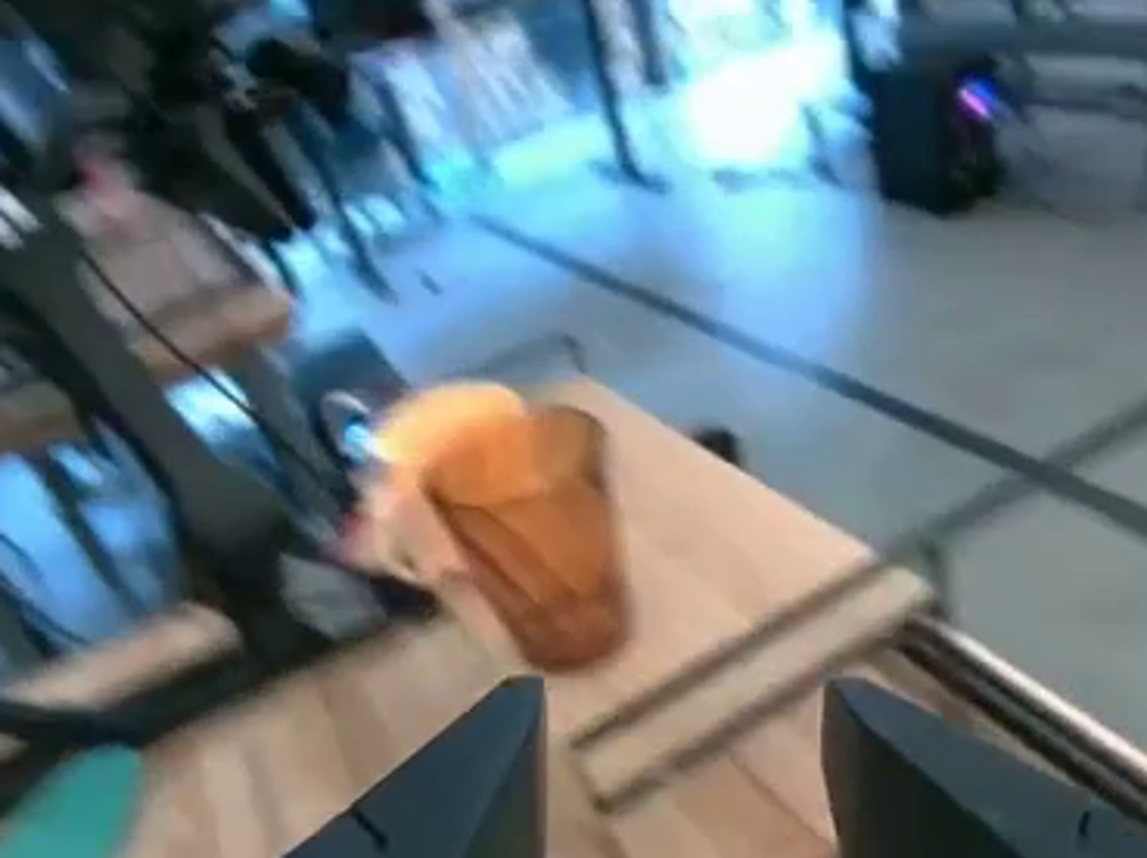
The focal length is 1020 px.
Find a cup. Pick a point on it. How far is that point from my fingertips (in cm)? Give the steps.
Where the fingertips would meet: pixel (712, 720), depth ≈ 10.9 cm
Cup: pixel (545, 595), depth ≈ 47.7 cm
Ahead = object depth − fingertip depth = 47.7 − 10.9 = 36.8 cm
Right of the fingertips ≈ -4.3 cm
Down from the fingertips ≈ 0.4 cm
Distance = √(ahead² + right² + down²) = √(36.8² + (-4.3)² + 0.4²) = 37.1 cm
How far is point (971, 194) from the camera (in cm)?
366.2
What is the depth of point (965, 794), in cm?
7.9
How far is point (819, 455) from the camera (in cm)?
254.1
